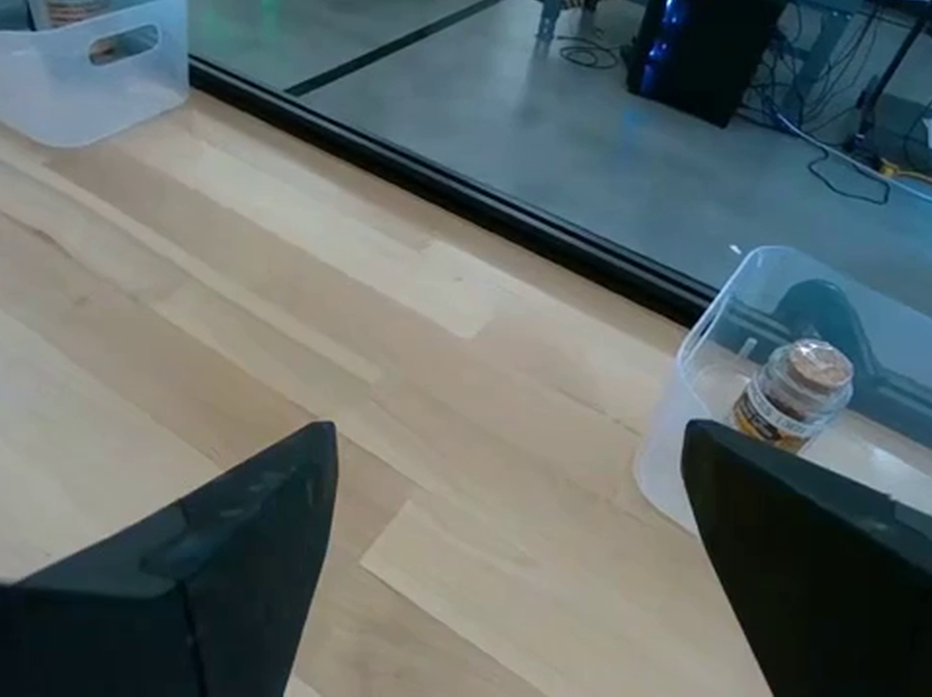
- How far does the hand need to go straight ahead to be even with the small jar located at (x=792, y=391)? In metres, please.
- About 0.179 metres
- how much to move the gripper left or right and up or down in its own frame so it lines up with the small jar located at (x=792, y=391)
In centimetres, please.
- Right: 14.8 centimetres; down: 7.1 centimetres
